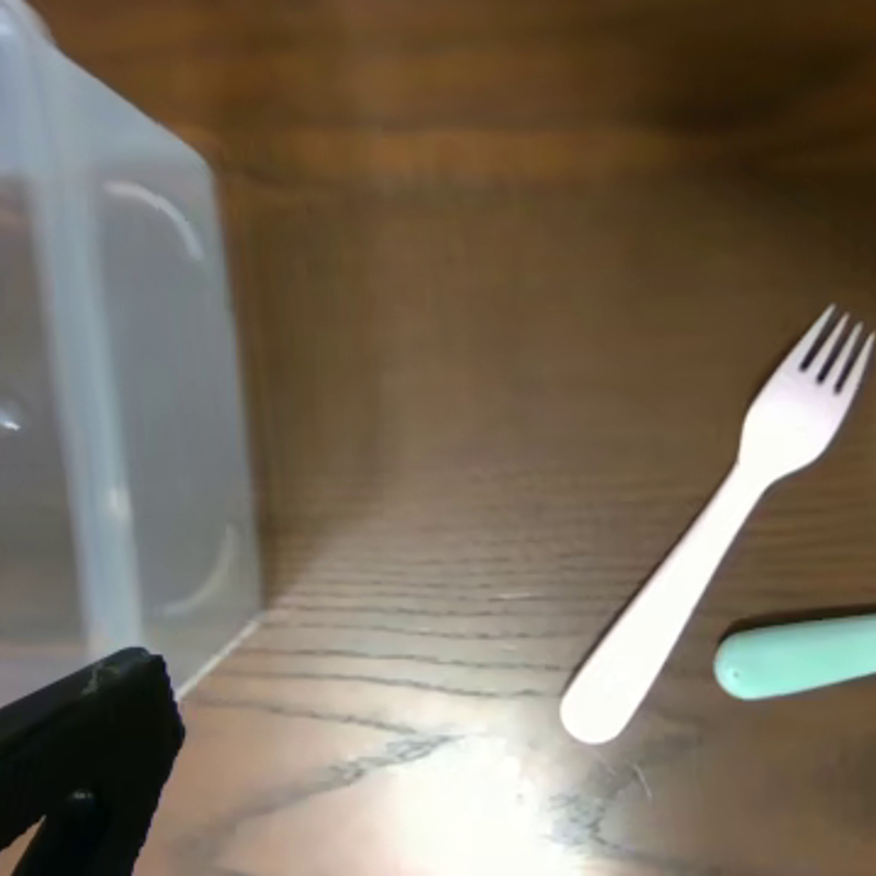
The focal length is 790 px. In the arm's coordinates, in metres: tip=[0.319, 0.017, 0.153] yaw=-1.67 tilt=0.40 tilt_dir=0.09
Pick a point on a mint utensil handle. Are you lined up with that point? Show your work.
Mint utensil handle: pixel (777, 660)
Where the gripper would land: (583, 525)
Error right in the picture ≈ 0.062 m
Error up in the picture ≈ -0.042 m
Picture right, in the arm's axes = (cos(yaw), sin(yaw)) = (cos(-1.67), sin(-1.67)) = (-0.099, -0.995)
Picture up, in the arm's axes = (-sin(yaw), cos(yaw)) = (0.995, -0.099)
Move = error right × picture right + error up × picture up = 0.062 × (-0.099, -0.995) + (-0.042) × (0.995, -0.099) = (-0.048, -0.058) m
New position = tip + move = (0.319, 0.017) + (-0.048, -0.058) = (0.271, -0.041) m
Length of the move = √((-0.048)² + (-0.058)²) = 0.075 m
Lined up (within 0.02 m)? 0.075 ≥ 0.02, so no
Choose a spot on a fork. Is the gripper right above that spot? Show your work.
Fork: pixel (804, 400)
Where the gripper would land: (583, 525)
Error right in the picture ≈ 0.066 m
Error up in the picture ≈ 0.041 m
Picture right, in the arm's axes = (cos(yaw), sin(yaw)) = (cos(-1.67), sin(-1.67)) = (-0.099, -0.995)
Picture up, in the arm's axes = (-sin(yaw), cos(yaw)) = (0.995, -0.099)
Move = error right × picture right + error up × picture up = 0.066 × (-0.099, -0.995) + 0.041 × (0.995, -0.099) = (0.034, -0.070) m
New position = tip + move = (0.319, 0.017) + (0.034, -0.070) = (0.353, -0.053) m
Length of the move = √(0.034² + (-0.070)²) = 0.078 m
Lined up (within 0.02 m)? 0.078 ≥ 0.02, so no
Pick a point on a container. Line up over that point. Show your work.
Container: pixel (15, 509)
Where the gripper would land: (583, 525)
Error right in the picture ≈ -0.199 m
Error up in the picture ≈ 0.000 m
Picture right, in the arm's axes = (cos(yaw), sin(yaw)) = (cos(-1.67), sin(-1.67)) = (-0.099, -0.995)
Picture up, in the arm's axes = (-sin(yaw), cos(yaw)) = (0.995, -0.099)
Move = error right × picture right + error up × picture up = -0.199 × (-0.099, -0.995) + 0.000 × (0.995, -0.099) = (0.020, 0.198) m
New position = tip + move = (0.319, 0.017) + (0.020, 0.198) = (0.339, 0.215) m
Length of the move = √(0.020² + 0.198²) = 0.199 m
Lined up before moving (within 0.02 m)? 0.199 ≥ 0.02, so no
